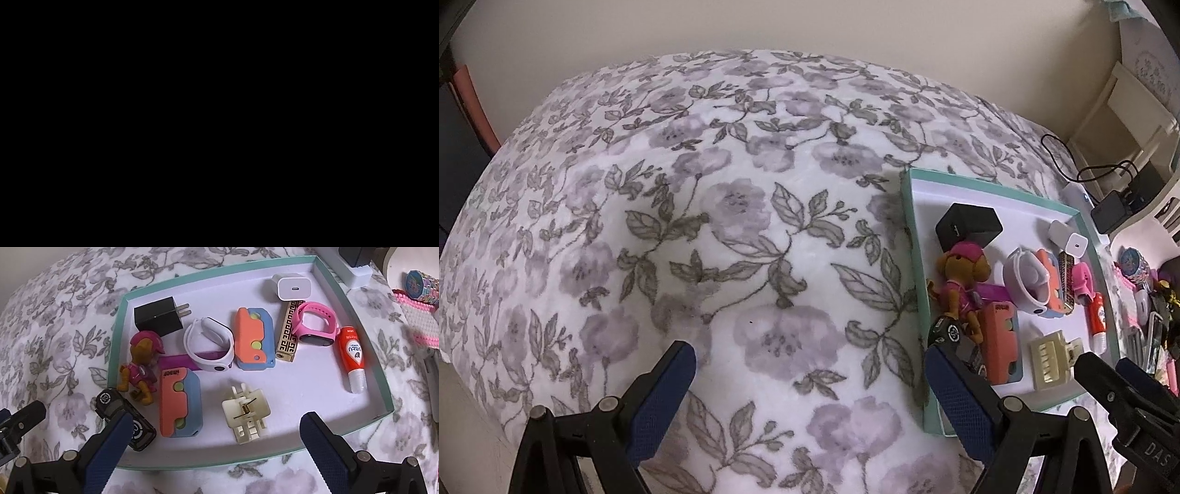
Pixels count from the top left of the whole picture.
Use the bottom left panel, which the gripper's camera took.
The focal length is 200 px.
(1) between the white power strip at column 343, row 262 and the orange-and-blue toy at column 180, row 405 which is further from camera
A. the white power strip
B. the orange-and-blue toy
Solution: A
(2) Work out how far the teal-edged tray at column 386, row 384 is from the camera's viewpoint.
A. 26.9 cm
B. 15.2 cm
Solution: B
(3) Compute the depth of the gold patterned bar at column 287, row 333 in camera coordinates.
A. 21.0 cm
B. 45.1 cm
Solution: A
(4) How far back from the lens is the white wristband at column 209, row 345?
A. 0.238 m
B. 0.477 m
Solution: A
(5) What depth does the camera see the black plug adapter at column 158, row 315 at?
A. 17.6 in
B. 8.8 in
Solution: B
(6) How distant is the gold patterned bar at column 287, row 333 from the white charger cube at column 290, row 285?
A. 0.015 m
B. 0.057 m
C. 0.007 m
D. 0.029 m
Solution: B
